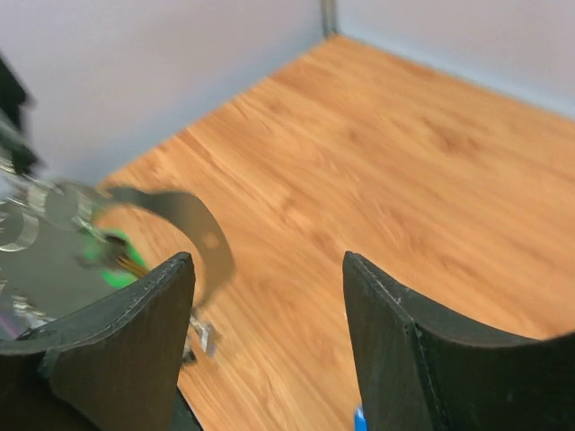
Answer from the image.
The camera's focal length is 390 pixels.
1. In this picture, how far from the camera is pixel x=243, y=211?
approx. 0.621 m
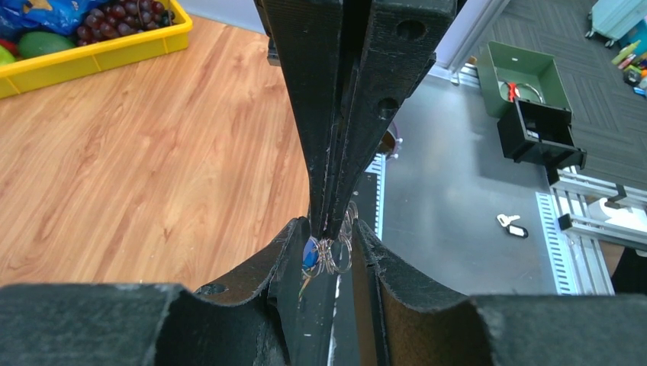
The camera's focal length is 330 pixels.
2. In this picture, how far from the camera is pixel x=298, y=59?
approx. 0.099 m
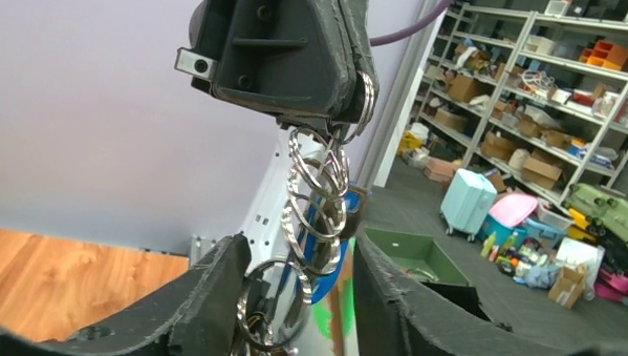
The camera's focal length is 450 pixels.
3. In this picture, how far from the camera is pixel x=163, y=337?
approx. 0.069 m
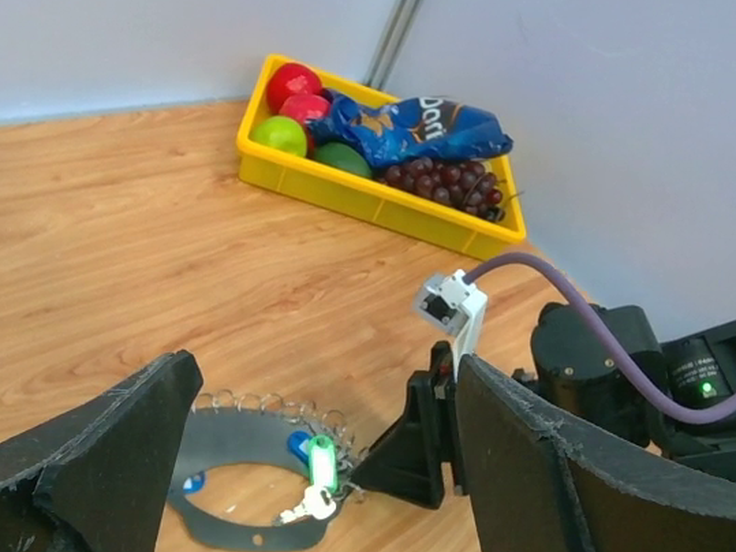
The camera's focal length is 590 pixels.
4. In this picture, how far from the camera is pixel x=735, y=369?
approx. 0.364 m
